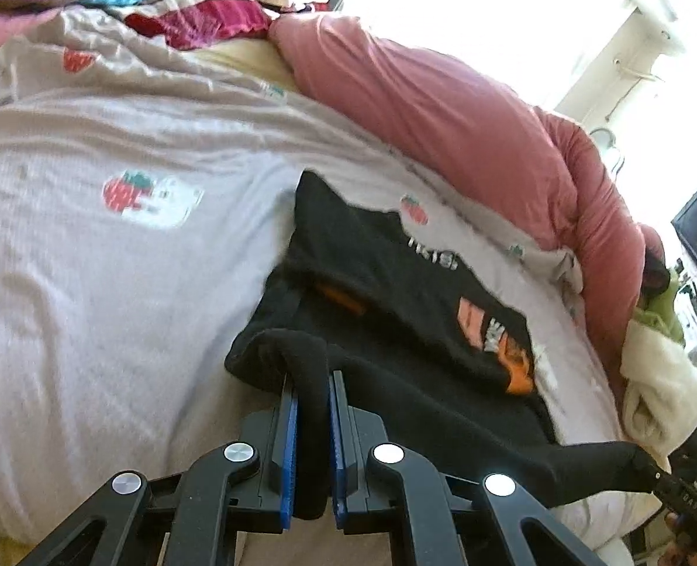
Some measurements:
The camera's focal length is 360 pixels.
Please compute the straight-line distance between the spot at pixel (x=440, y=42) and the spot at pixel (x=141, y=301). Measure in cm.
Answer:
320.7
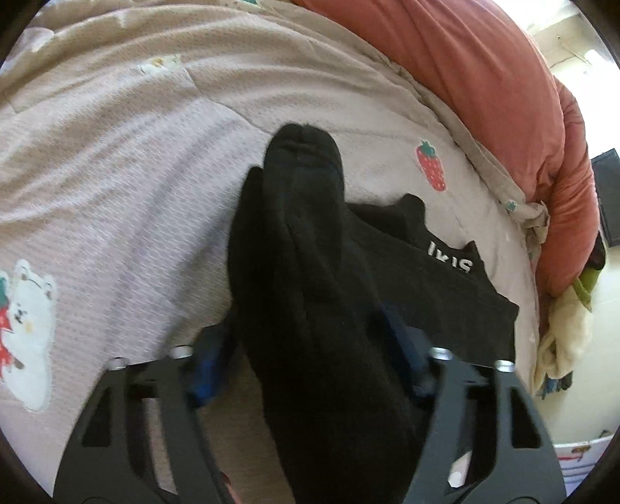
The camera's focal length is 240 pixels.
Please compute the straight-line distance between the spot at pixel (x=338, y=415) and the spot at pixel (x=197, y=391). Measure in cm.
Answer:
5.4
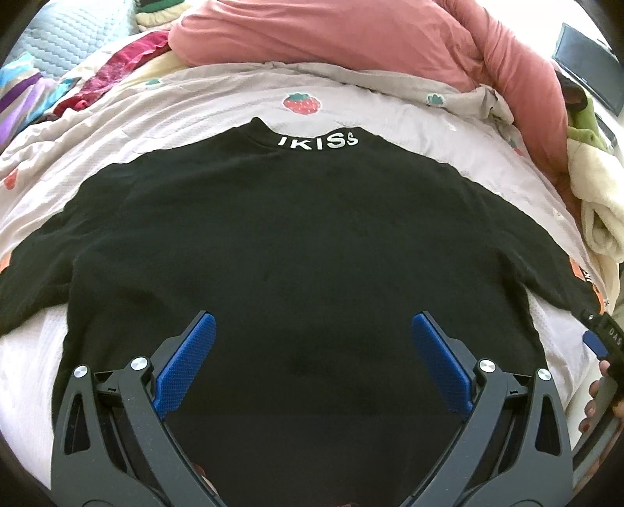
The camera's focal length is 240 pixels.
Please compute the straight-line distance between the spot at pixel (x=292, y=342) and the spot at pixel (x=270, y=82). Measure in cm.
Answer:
40.3
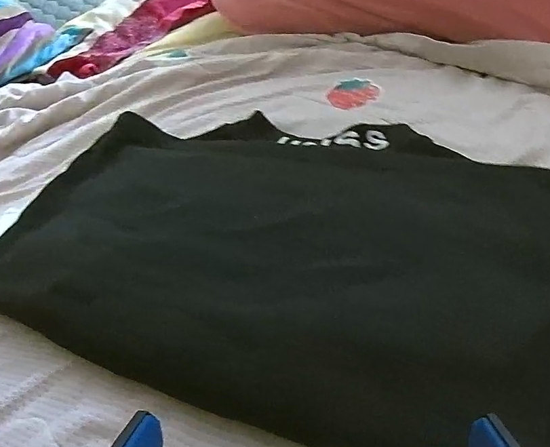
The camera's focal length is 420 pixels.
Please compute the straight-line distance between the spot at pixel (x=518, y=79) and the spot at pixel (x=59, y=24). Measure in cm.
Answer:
123.1
